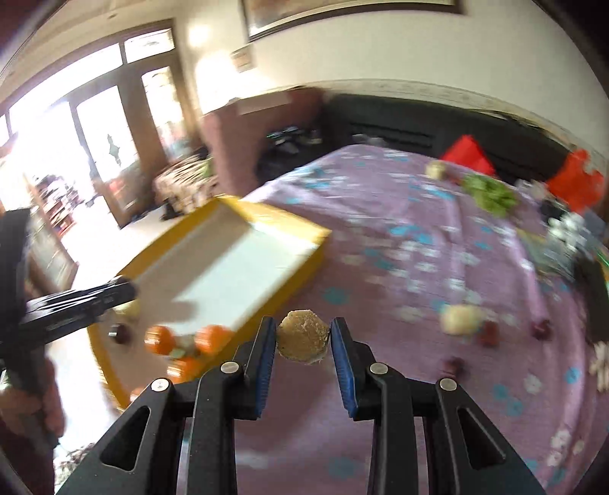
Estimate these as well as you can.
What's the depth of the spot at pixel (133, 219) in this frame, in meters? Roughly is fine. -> 2.40
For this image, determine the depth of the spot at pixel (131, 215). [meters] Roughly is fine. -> 2.40
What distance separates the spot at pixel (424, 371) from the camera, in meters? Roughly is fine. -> 0.18
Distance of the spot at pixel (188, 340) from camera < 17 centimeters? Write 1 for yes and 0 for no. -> 0
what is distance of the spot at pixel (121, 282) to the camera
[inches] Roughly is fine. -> 7
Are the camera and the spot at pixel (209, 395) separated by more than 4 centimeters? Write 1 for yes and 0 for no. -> 1
